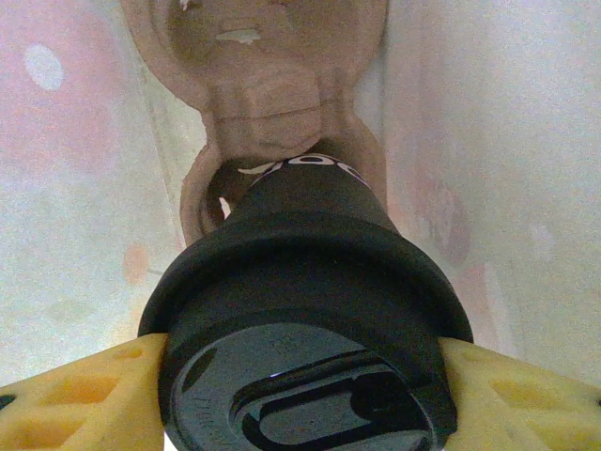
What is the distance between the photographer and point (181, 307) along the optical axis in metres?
0.083

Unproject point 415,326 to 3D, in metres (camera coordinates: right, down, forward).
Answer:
(0.024, 0.021, 0.075)

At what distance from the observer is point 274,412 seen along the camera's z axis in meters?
0.080

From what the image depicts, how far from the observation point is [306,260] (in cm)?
7.7

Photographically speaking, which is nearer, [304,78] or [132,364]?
[132,364]

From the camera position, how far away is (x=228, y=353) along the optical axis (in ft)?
0.237

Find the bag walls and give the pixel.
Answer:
(488, 141)

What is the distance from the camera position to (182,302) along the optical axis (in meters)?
0.083

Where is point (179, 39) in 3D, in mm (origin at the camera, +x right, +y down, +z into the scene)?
(-44, -68, 134)

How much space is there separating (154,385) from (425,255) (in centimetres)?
6.8

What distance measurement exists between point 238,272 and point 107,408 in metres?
0.033

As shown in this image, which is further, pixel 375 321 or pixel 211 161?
pixel 211 161

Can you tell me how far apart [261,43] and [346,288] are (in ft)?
0.379

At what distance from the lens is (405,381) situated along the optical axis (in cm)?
7.2

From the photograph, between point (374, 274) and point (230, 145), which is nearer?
point (374, 274)

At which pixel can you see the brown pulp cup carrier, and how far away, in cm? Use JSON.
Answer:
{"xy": [273, 102], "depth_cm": 13.6}

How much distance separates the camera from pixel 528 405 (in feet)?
0.220

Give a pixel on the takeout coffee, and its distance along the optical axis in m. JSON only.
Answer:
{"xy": [309, 376], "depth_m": 0.075}

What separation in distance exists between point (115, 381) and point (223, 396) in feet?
0.070

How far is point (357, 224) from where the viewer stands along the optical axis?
7.9 cm
